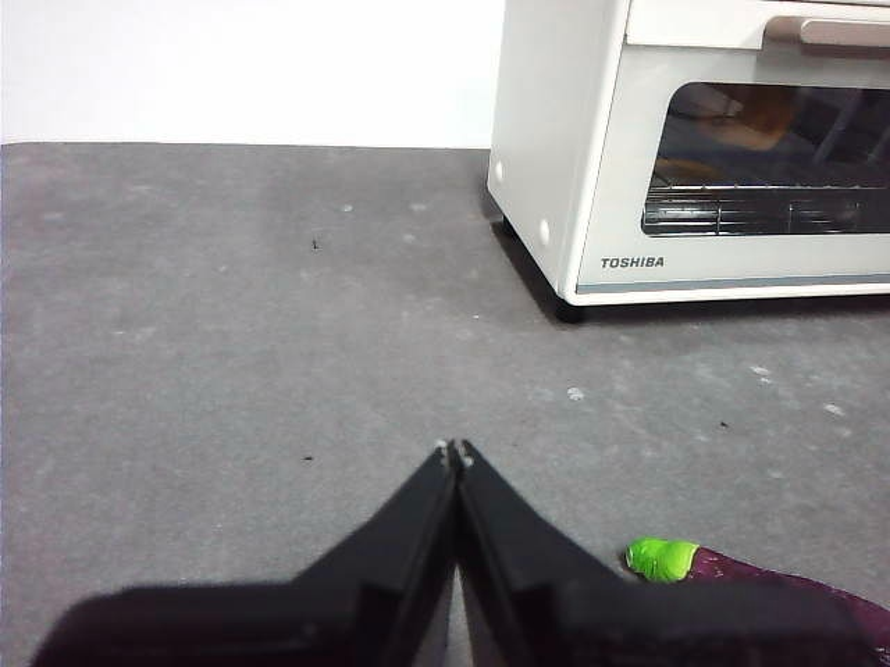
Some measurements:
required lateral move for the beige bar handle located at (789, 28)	Right
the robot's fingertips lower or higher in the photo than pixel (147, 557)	Higher
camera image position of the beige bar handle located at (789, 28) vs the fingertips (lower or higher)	Higher
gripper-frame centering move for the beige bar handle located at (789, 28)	Right: 16.1 centimeters, then up: 10.3 centimeters
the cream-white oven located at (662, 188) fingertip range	29.3 centimeters
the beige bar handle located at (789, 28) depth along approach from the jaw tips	23.6 centimeters
